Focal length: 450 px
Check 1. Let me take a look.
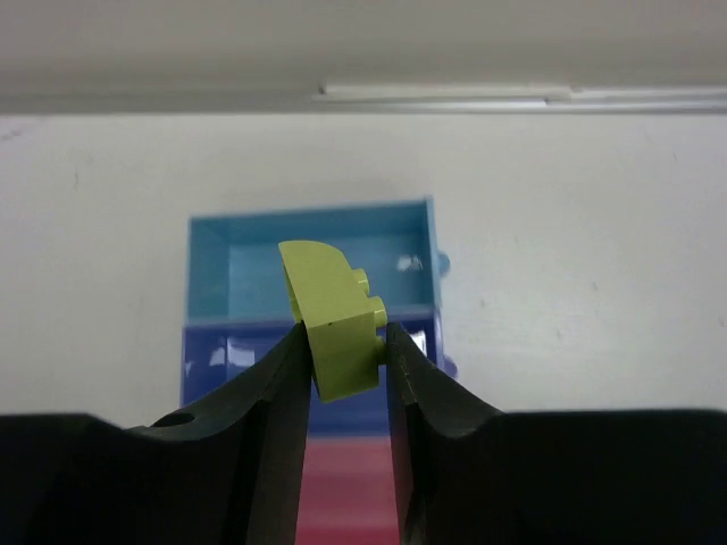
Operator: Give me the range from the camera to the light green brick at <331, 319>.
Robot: 12.6 cm
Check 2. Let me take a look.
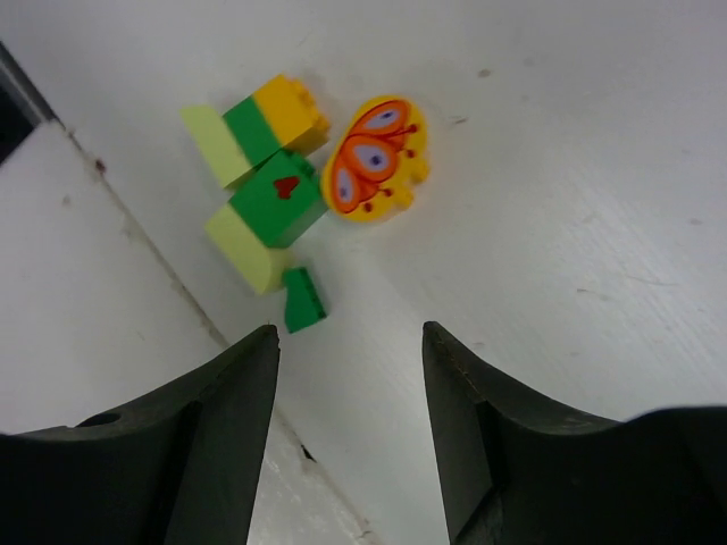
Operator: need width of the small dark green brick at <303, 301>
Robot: 1.9 cm
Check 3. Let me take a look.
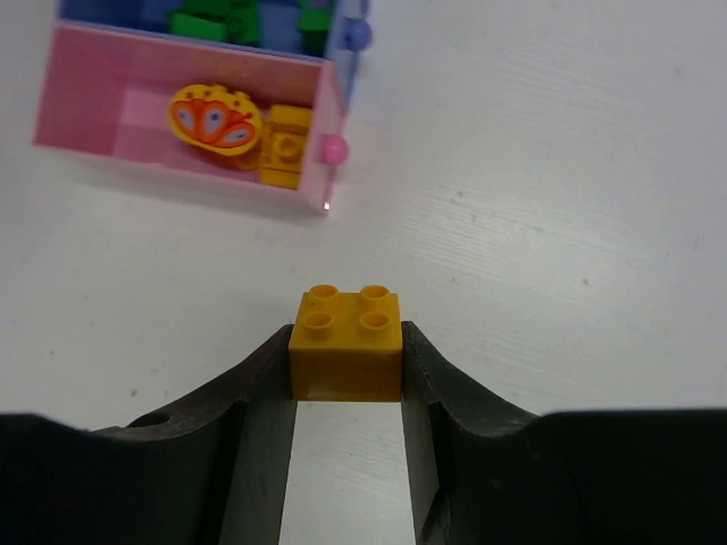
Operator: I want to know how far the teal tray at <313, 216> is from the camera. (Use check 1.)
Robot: 31.6 cm
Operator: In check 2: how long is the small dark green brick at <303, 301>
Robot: 3.2 cm
